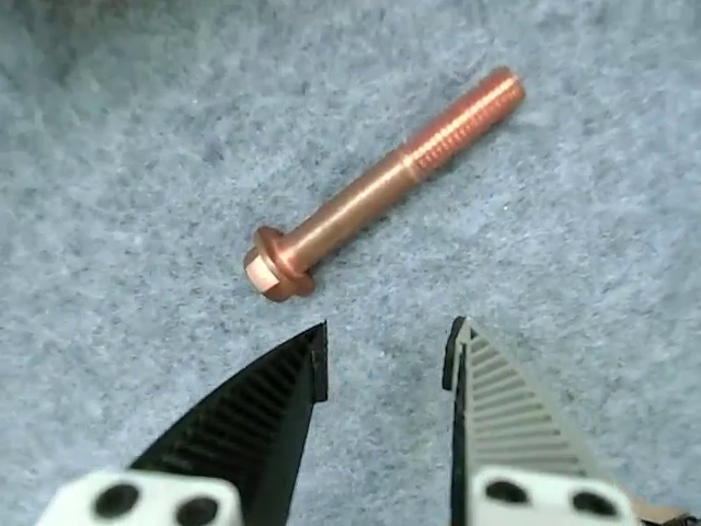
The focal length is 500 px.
Q: Distance of the spot at (353, 435) from the lens, in inches? Tell me briefly.
A: 6.2 in or so.
Q: Distance of the bolt located at (383, 181) from the lens, in inches? Tell me briefly.
A: 4.2 in or so.
Q: Distance of the spot at (83, 198) from the lens, in inches? Tell me briefly.
A: 4.6 in or so.
Q: Distance of the spot at (87, 207) from the lens, in inches? Tell me briefly.
A: 4.6 in or so.
Q: Distance of the spot at (509, 88) from the lens, in inches? Tell me briefly.
A: 3.9 in or so.
Q: Distance of the spot at (489, 376) from the lens, in inches? Tell me briefly.
A: 4.1 in or so.
Q: So how far away from us is the spot at (134, 274) in this picture, in inches? Answer in a sentence.
A: It's roughly 5.0 in from the lens.
